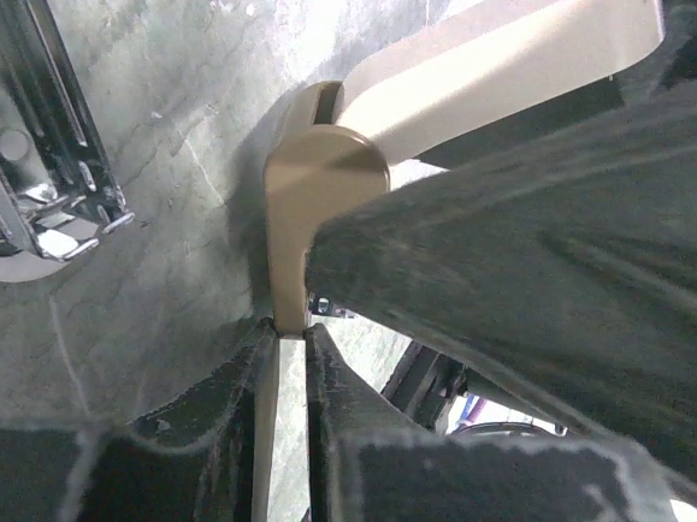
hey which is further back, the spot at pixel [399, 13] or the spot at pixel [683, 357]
The spot at pixel [399, 13]

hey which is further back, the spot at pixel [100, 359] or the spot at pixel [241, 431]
The spot at pixel [100, 359]

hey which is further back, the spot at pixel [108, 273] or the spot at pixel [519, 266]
The spot at pixel [108, 273]

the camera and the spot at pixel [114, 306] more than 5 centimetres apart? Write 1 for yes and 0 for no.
1

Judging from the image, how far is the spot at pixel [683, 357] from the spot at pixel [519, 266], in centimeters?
2.4 centimetres

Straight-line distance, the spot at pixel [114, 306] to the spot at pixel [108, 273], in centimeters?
0.7 centimetres

